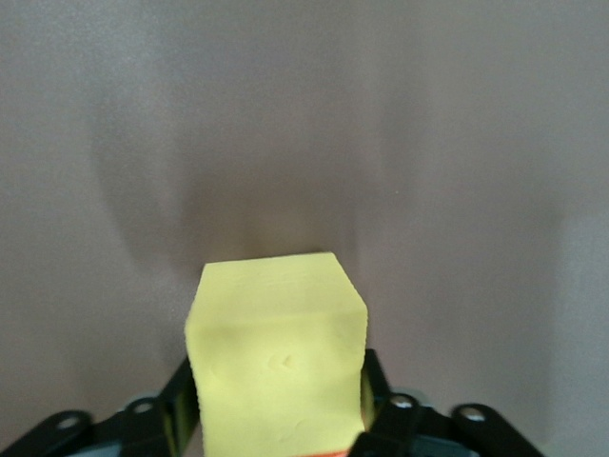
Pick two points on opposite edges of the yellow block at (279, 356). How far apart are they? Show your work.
Actual size ≈ 5.9 cm
Edges: (191, 365), (363, 349)
Size in the image = √((363 - 191)² + (365 - 349)²) = 173 px
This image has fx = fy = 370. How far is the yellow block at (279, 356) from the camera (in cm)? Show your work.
Depth = focal length × actual size / size in the image = 370 × 5.9 / 173 = 12.6 cm
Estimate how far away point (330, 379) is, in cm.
13.0
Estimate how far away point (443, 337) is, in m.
0.215
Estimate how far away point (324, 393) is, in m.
0.131
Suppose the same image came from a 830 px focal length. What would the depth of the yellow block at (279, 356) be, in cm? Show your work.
Depth = focal length × actual size / size in the image = 830 × 5.9 / 173 = 28.3 cm
